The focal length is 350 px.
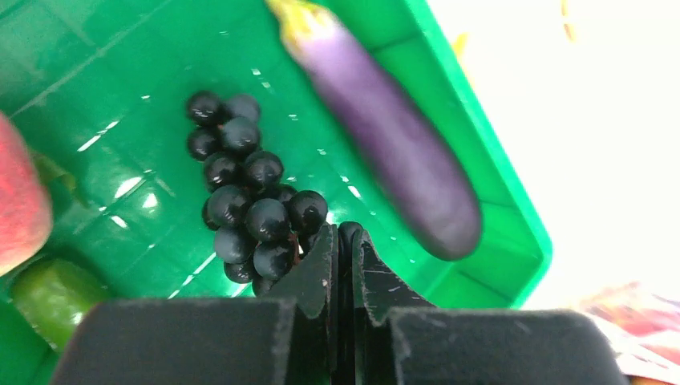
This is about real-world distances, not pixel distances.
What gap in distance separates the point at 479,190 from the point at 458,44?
10.2 centimetres

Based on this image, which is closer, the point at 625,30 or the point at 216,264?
the point at 216,264

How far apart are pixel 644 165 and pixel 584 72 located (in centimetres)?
16.3

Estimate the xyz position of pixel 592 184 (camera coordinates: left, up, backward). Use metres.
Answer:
(-0.252, 0.009, -0.351)

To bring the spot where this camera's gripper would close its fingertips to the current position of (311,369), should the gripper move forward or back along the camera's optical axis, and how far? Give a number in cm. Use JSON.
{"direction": "back", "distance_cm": 9.9}

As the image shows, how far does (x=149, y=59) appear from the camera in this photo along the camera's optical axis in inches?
6.51

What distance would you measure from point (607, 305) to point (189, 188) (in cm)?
47.7

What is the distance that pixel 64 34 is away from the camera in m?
0.150

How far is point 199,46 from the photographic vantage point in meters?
0.173

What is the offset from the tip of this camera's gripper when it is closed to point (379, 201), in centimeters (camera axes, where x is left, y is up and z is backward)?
(-2.3, 1.3, -8.8)

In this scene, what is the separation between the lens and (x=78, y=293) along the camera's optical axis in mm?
149

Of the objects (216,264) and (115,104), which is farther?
(216,264)

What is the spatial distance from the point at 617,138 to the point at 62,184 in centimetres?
46.3

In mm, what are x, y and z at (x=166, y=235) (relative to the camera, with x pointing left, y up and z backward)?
(95, -23, -182)

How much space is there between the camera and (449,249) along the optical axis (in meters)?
0.226

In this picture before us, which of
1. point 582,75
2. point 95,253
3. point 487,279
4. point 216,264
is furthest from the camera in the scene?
point 582,75

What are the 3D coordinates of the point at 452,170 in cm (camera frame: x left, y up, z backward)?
(-6.3, 1.3, -20.4)

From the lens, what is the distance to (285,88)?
196 millimetres

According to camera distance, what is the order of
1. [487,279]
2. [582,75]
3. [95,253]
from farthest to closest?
[582,75] > [487,279] > [95,253]

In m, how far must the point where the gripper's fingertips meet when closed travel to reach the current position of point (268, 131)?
0.084

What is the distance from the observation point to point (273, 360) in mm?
30

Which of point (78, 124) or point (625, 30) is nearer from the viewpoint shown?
point (78, 124)

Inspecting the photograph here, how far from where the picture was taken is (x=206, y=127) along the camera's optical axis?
0.162m

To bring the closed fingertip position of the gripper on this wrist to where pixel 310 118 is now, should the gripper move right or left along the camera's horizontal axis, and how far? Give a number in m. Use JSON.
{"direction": "left", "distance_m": 0.021}

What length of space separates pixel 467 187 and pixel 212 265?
0.158 m

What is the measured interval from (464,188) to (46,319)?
8.48 inches

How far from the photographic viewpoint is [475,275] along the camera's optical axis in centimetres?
25.2
